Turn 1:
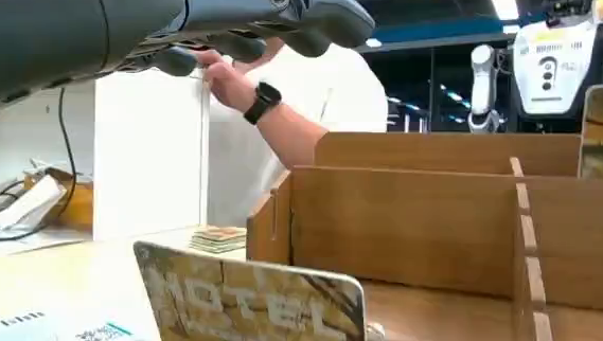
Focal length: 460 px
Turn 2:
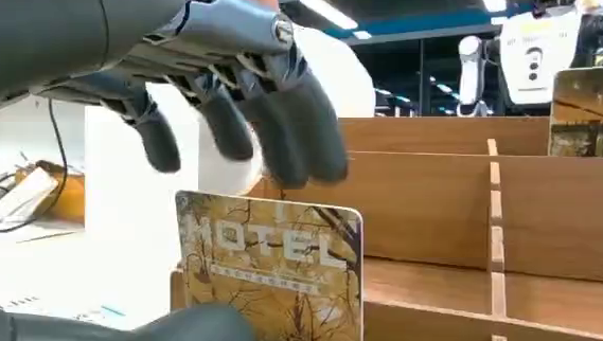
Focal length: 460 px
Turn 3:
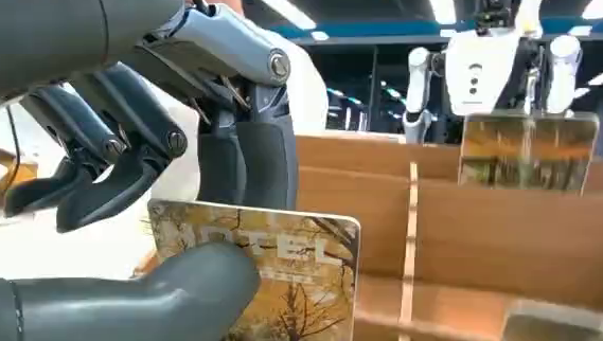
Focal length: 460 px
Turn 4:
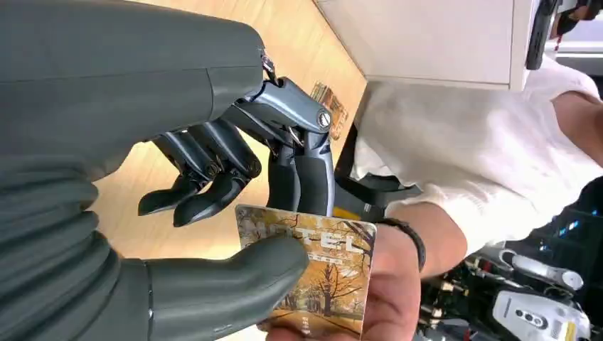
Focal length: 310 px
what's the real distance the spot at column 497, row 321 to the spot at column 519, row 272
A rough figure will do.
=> 28cm.
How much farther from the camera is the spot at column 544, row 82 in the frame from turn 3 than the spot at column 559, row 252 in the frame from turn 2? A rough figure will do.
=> 131cm.
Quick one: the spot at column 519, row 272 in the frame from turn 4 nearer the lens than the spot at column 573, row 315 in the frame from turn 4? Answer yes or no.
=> No.
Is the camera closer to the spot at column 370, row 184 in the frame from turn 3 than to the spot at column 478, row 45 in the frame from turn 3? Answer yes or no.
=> Yes.
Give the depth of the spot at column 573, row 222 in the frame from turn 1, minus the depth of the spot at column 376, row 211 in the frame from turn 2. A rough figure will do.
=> -3cm.
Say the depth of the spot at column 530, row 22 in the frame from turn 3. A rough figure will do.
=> 146cm.
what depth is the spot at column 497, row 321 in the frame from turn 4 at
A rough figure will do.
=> 118cm.
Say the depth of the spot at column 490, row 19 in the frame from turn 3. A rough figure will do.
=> 155cm.
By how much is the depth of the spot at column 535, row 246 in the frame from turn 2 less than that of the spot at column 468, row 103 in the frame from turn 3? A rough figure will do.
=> 134cm.
